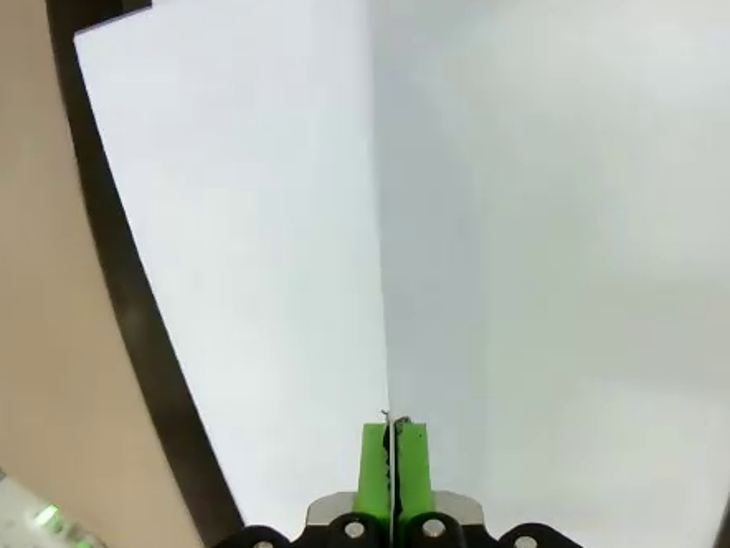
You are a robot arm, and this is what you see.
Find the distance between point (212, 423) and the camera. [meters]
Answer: 0.283 meters.
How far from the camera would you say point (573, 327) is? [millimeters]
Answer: 174 millimeters.
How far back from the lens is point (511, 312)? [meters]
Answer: 0.183 meters.
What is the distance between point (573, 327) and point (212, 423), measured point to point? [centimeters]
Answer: 18.6 centimeters.
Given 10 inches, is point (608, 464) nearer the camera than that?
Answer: Yes.
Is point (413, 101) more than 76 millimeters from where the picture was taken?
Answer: Yes.
